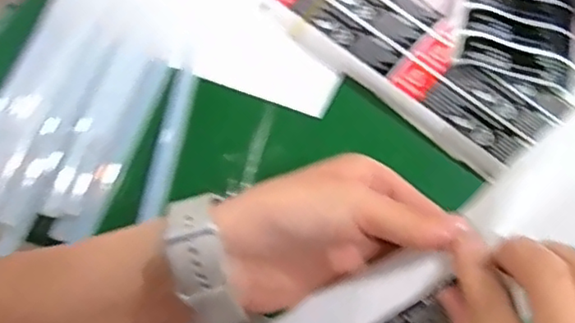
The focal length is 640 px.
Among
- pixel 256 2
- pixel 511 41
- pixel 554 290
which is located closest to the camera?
pixel 554 290

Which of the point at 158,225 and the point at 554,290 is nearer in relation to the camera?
the point at 554,290

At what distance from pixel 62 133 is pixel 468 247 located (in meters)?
0.27

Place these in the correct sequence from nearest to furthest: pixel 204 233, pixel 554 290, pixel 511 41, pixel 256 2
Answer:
1. pixel 554 290
2. pixel 204 233
3. pixel 511 41
4. pixel 256 2

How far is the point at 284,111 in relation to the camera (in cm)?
44.0

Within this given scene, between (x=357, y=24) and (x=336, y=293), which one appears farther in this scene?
(x=357, y=24)

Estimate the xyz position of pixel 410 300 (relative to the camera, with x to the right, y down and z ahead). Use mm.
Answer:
(57, 65, 288)

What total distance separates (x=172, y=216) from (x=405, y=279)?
0.362 feet

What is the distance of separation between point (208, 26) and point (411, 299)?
279 mm

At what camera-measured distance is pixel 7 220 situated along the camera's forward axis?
0.39 m

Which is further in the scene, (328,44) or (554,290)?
(328,44)

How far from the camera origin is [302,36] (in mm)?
471

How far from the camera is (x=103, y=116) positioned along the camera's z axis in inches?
17.03

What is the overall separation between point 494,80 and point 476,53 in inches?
0.90

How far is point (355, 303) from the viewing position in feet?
0.97

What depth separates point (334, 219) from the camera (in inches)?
10.79

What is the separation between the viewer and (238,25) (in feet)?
1.59

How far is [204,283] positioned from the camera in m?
0.27

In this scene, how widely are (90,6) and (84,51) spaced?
38mm

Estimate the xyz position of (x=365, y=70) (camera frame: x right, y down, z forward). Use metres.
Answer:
(0.055, -0.063, 0.443)

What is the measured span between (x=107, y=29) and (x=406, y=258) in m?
0.28

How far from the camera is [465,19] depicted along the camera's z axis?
0.44 metres

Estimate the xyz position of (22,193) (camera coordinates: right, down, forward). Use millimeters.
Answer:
(-152, 19, 388)
